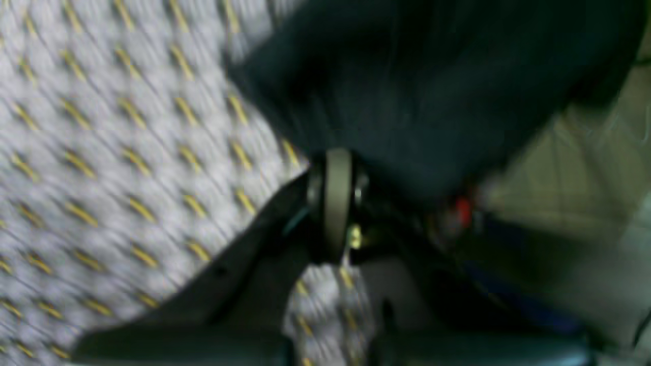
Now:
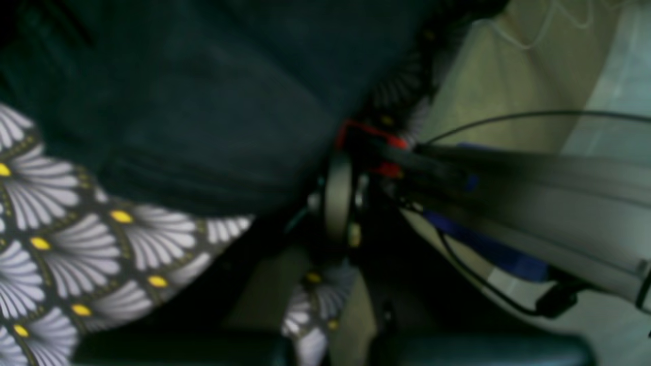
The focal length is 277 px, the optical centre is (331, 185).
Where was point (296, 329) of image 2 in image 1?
hidden
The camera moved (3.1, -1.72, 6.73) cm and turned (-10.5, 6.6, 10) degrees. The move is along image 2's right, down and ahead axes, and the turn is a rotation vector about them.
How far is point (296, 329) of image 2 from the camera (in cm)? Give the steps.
In image 1: hidden, so can't triangulate
Depth by eye ≈ 11.5 cm
